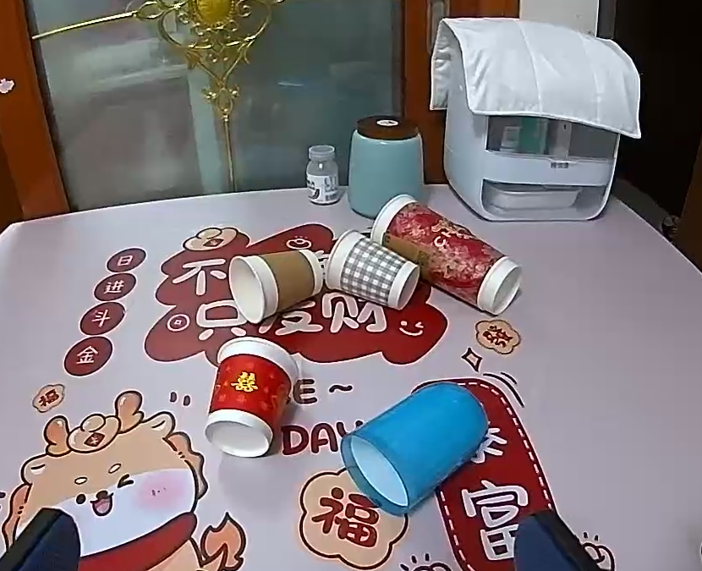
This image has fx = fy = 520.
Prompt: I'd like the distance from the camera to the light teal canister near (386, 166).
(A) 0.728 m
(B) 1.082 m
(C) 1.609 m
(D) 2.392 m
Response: A

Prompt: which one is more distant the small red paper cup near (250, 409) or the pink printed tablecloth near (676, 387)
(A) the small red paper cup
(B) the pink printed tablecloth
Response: B

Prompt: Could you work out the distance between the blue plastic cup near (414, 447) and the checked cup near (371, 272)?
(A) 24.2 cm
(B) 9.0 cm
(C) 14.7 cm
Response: A

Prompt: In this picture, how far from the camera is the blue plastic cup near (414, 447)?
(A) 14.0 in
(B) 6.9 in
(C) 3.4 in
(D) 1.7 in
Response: A

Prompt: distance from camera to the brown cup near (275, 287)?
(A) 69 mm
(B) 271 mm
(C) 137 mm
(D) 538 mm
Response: D

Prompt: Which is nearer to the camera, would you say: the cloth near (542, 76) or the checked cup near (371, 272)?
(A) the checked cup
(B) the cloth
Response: A

